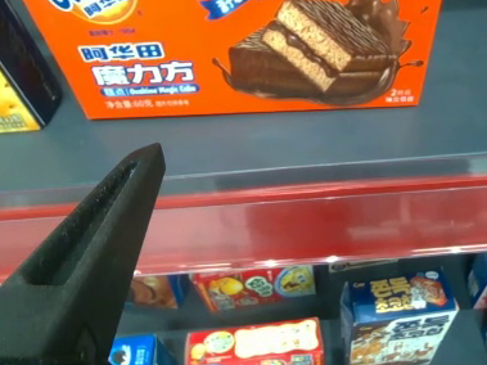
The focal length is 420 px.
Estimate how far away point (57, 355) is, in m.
0.069
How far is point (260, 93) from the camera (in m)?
0.200
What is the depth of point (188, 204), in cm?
18.1
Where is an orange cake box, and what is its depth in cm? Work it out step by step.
Location: (264, 354)
Edges: (187, 363), (323, 347)
Size in pixels = √((323 - 187)² + (363 - 347)²) = 137 px
Actual size ≈ 13.8 cm
Distance = focal length × actual size / size in pixels = 420 × 13.8 / 137 = 42.3 cm
